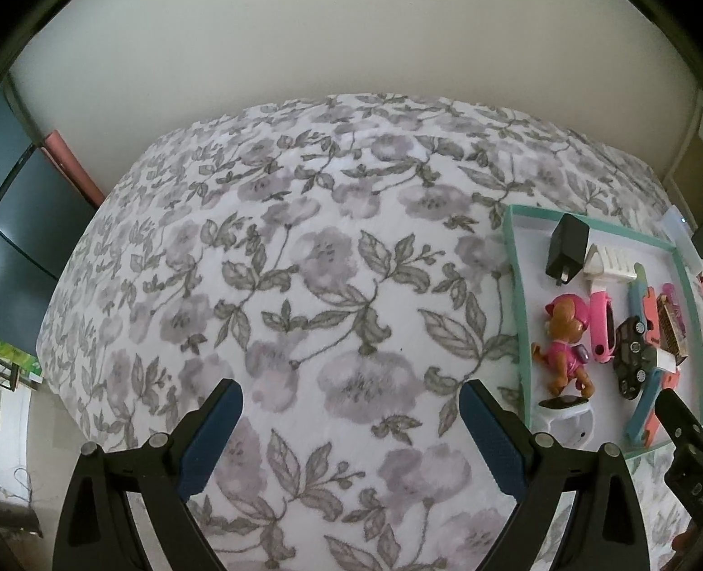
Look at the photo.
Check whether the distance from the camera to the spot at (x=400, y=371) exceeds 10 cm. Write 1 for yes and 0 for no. 1
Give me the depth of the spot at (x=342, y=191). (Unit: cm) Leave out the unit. 30
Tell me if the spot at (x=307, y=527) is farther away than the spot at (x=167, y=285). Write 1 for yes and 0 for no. 0
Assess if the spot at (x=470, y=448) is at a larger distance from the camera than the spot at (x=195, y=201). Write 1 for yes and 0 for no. 0
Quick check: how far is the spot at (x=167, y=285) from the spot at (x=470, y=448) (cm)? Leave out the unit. 35
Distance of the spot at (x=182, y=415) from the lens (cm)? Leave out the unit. 20
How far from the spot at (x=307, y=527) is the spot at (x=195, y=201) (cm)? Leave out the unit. 42
